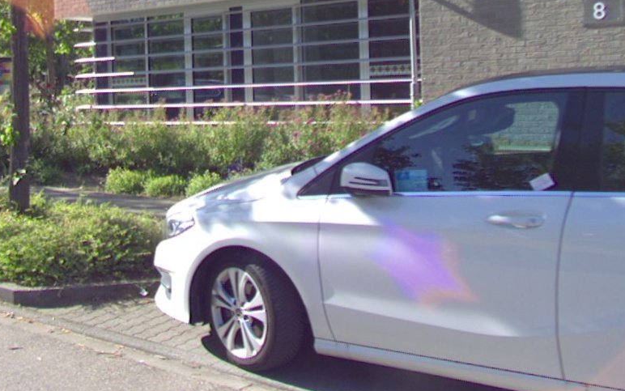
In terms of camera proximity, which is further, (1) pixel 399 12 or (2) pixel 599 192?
(1) pixel 399 12

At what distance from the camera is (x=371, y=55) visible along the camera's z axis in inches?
526

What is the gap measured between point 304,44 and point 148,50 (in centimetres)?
361

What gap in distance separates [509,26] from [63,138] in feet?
21.1

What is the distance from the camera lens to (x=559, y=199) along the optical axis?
12.2 ft

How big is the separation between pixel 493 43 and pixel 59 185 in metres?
6.33

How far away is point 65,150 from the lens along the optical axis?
11430 mm

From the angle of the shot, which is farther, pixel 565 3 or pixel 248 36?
pixel 248 36

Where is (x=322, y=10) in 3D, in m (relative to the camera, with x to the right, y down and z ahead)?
(0.17, -3.07, 14.05)

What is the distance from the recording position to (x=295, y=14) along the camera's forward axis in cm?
1390

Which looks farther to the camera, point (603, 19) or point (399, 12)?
point (399, 12)

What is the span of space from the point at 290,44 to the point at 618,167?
1053cm

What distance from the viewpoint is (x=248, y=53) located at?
569 inches

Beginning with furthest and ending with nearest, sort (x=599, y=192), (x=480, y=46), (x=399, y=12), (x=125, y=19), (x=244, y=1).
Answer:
(x=125, y=19)
(x=244, y=1)
(x=399, y=12)
(x=480, y=46)
(x=599, y=192)

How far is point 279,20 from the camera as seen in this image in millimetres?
14403

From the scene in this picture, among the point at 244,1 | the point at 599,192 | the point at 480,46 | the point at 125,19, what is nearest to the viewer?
the point at 599,192

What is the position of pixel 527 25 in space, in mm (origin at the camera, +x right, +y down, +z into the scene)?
(2839, -2274, 11696)

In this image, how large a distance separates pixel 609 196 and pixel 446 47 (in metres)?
8.90

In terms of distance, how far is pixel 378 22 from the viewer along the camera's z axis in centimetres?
1367

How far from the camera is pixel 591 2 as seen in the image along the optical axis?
11322 mm

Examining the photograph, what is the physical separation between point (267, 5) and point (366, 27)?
6.23 ft

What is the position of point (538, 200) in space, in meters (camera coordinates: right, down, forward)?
(0.92, 0.00, 3.74)

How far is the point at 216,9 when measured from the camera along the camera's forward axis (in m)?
14.7
